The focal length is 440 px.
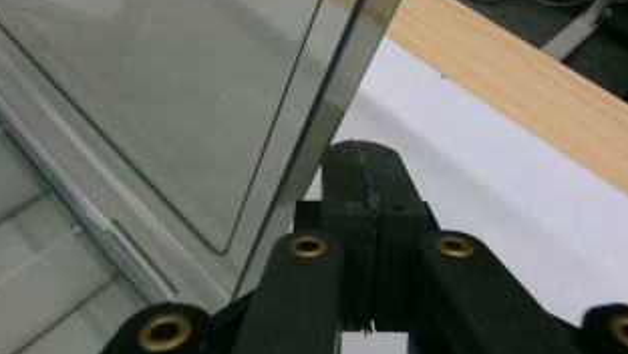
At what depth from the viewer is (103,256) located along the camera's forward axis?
0.145 meters

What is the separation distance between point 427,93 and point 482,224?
0.077 m

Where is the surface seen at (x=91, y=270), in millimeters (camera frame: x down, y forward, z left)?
(31, 147, 74)

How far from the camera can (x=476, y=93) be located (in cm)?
26.6

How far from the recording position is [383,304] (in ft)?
0.260

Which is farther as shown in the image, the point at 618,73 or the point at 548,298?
the point at 618,73

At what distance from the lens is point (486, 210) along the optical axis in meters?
0.195

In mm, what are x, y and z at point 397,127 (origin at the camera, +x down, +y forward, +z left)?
(-25, 215, -41)

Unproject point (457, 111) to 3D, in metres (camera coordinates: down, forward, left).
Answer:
(-0.034, 0.225, -0.075)

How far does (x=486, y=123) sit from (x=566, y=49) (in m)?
1.279

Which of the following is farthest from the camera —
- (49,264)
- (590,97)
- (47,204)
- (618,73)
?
(618,73)

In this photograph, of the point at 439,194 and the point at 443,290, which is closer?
the point at 443,290

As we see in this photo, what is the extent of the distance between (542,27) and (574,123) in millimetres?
1288

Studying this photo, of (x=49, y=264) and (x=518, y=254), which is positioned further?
(x=518, y=254)

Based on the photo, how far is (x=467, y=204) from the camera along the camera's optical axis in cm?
19.5

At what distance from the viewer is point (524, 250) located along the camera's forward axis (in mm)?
186

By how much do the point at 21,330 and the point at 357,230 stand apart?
12.5 cm

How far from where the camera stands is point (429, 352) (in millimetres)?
70

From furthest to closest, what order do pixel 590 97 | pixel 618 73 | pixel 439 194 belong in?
pixel 618 73
pixel 590 97
pixel 439 194

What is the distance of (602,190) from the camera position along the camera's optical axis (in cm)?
20.6

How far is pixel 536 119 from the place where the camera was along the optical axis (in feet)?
0.850

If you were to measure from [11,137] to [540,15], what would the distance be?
5.120 feet
